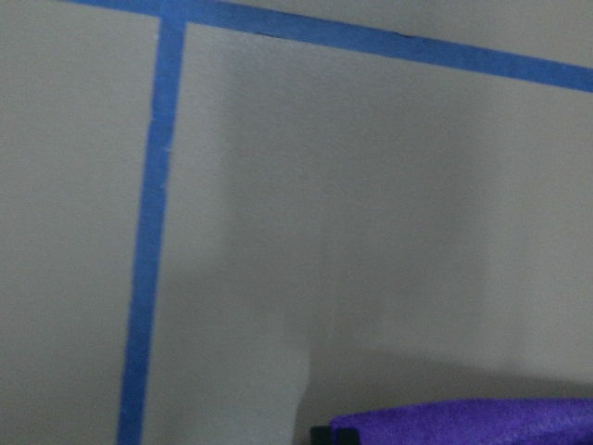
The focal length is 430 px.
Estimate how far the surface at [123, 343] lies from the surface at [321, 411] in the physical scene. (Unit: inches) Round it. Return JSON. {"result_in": 3}
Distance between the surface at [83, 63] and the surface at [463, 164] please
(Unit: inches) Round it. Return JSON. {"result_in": 6}
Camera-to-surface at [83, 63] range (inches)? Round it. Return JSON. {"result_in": 7}
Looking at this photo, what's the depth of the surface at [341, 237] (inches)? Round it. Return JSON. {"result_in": 7}
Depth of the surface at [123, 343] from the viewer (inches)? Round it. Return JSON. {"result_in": 7}
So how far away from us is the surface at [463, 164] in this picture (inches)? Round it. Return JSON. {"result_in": 7}
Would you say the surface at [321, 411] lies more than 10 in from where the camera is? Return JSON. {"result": false}
